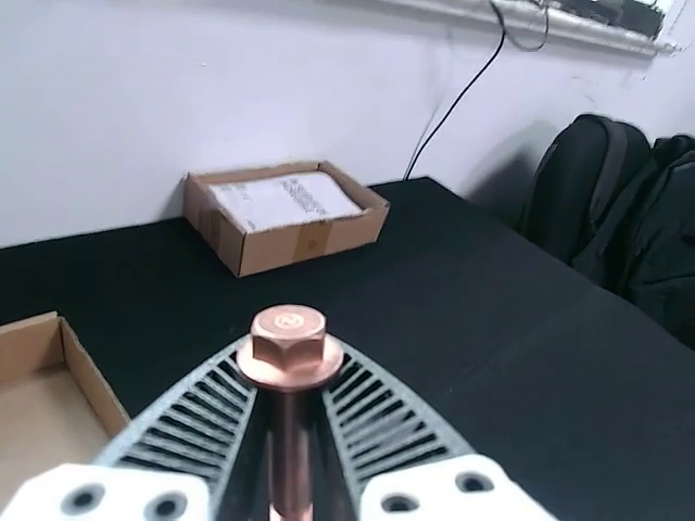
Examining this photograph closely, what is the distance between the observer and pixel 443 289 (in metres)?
0.62

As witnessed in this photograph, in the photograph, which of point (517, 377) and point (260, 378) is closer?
point (260, 378)

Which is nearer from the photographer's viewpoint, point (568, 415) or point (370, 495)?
point (370, 495)

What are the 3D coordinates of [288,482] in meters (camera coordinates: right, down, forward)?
(-0.012, 0.055, 0.118)

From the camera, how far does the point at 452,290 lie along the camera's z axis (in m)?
0.62

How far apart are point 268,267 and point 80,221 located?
0.601ft

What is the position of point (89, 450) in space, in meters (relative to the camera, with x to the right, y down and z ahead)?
(-0.154, 0.124, 0.308)

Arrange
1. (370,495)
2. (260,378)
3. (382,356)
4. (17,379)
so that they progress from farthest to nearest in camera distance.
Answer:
(382,356), (17,379), (260,378), (370,495)

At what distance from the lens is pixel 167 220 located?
1.749 ft

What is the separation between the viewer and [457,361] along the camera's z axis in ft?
1.67

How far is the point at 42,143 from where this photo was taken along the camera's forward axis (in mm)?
409

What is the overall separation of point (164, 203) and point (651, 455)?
0.55 metres

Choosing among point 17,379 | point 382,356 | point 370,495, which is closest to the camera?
point 370,495

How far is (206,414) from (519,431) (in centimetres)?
43.3

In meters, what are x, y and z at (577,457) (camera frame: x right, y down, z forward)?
(0.218, 0.188, 0.452)

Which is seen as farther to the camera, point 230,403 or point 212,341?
point 212,341

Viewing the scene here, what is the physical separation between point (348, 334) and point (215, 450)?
40.1 cm

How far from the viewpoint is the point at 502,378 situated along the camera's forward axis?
1.677ft

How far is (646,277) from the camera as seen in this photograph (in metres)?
0.99

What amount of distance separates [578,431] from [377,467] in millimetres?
479

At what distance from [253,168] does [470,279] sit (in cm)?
32.0

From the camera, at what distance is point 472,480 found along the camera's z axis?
7.7 cm

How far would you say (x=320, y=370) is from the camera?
10.7 centimetres
